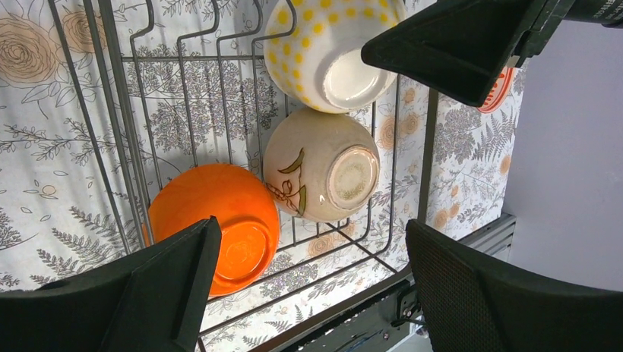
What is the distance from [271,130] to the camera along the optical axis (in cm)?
32.9

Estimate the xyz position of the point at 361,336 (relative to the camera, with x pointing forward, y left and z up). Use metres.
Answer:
(0.509, -0.079, -0.254)

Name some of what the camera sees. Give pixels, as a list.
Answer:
- orange bowl (210,211)

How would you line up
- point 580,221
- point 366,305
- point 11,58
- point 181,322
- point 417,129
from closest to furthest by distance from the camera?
point 181,322, point 11,58, point 417,129, point 366,305, point 580,221

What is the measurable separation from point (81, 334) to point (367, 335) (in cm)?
52.6

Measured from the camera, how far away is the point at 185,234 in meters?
0.117

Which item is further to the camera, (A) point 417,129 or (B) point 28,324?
(A) point 417,129

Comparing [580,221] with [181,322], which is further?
[580,221]

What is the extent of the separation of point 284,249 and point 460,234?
1.317 ft

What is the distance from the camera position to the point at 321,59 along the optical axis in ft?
0.767

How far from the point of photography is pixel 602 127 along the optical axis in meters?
0.597

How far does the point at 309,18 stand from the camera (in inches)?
8.81

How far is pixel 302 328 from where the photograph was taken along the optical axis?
0.434 meters

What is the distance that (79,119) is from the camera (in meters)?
0.236

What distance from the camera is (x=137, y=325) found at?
0.081 metres

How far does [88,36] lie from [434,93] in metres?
0.405

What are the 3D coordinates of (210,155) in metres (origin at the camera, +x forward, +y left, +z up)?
(0.299, 0.092, 0.018)

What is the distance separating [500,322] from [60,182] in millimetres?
283
